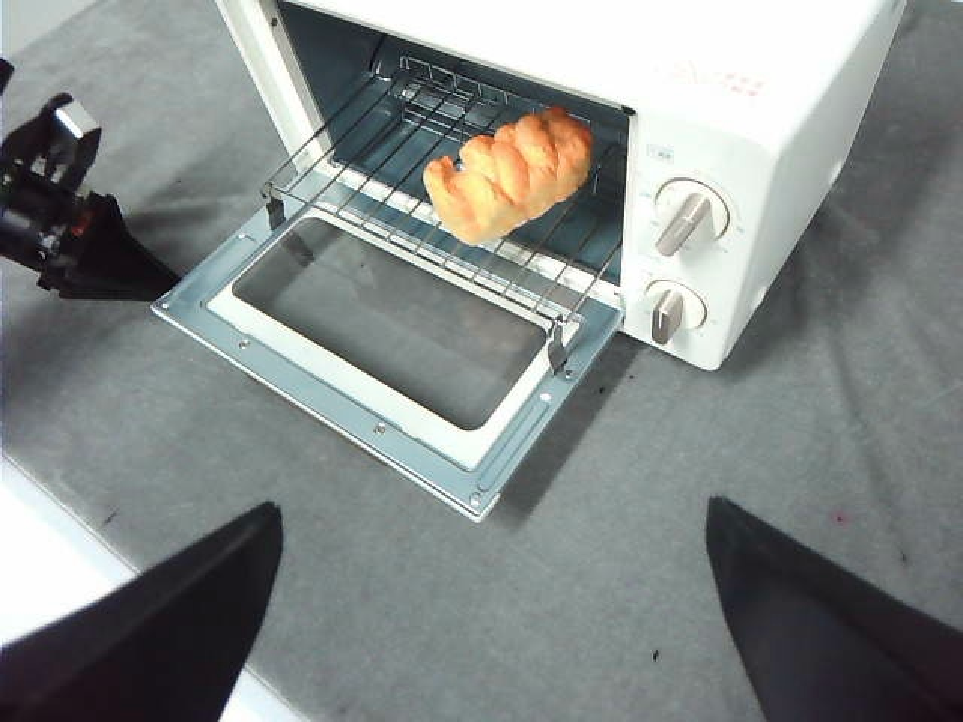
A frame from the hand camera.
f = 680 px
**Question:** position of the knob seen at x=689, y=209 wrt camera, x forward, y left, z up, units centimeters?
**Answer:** (31.0, -8.9, 6.8)

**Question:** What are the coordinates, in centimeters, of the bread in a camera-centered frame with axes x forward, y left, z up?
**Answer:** (40.2, -2.0, 11.3)

